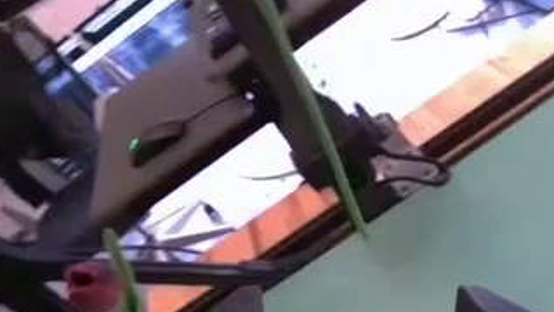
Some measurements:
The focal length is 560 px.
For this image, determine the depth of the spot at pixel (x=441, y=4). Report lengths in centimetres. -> 299.6
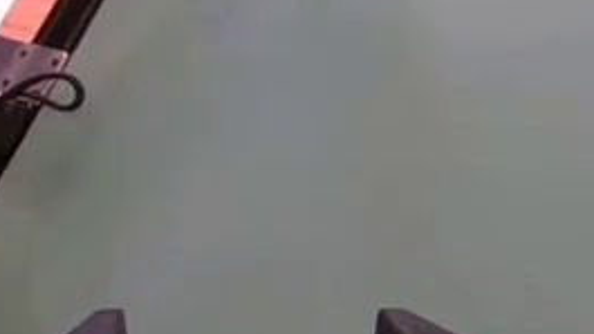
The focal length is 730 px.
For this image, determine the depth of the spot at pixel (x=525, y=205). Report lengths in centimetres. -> 37.2
